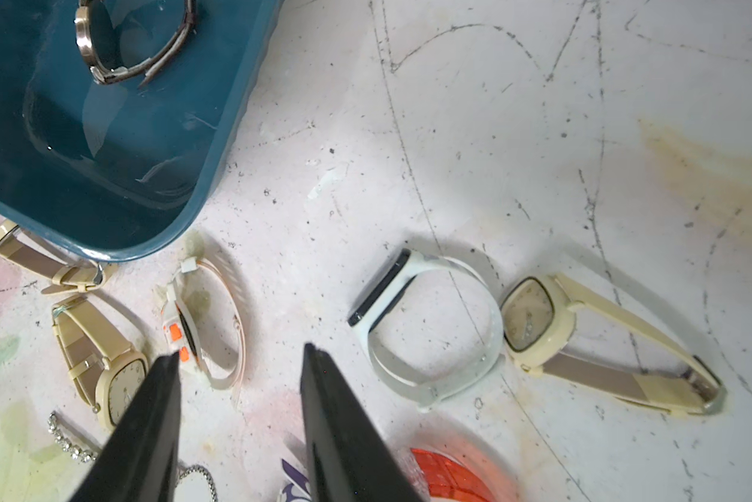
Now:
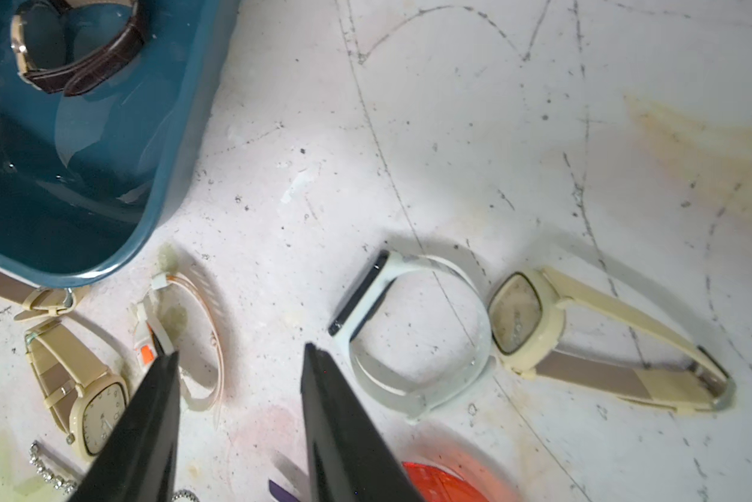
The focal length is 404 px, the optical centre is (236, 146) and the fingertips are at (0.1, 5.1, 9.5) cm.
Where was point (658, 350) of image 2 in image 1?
[656, 357]
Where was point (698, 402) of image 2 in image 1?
[690, 406]
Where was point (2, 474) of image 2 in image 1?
[19, 442]
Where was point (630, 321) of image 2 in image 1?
[634, 327]
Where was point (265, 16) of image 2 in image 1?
[303, 20]
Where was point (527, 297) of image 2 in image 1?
[538, 300]
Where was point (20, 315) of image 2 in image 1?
[47, 289]
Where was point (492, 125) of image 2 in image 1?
[514, 139]
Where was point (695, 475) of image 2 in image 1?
[682, 475]
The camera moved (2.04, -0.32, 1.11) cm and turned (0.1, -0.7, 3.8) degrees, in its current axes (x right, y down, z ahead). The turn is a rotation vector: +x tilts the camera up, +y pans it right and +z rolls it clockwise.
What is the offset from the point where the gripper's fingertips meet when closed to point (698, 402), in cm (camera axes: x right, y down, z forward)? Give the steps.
Match in image 1: (690, 406)
Lens distortion: small, but non-square pixels can throw off triangulation
Depth ≈ 15.4 cm
Right of the camera ≈ 17.7 cm
Down from the camera ≈ 9.1 cm
Offset = (right, down, depth) − fingertips = (17.7, 9.1, 15.4) − (0.1, 5.1, 9.5) = (17.6, 4.0, 5.9) cm
Is that point where the fingertips would close? no
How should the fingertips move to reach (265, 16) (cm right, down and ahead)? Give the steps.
Match in image 1: (303, 20)
Lens distortion: small
Corrected for the turn = (303, 20) rotated by (-0.1, 0.7, -3.8) degrees = (300, 16)
Shift in x = 300 − 265 = 35 px
Pixels from centre = 300 − 236 = 64 px
Depth = (focal length × move right − pixels from centre × move ahead) ÷ shift = (404 × 2.04 − 64 × 1.11) ÷ 35 = (824.16 − 71.04) ÷ 35 = 753.12 ÷ 35 = 21.5 cm
Right of the camera ≈ 1.5 cm
Down from the camera ≈ -6.5 cm
Offset = (right, down, depth) − fingertips = (1.5, -6.5, 21.5) − (0.1, 5.1, 9.5) = (1.4, -11.6, 12.0) cm
Is that point where the fingertips would close? no
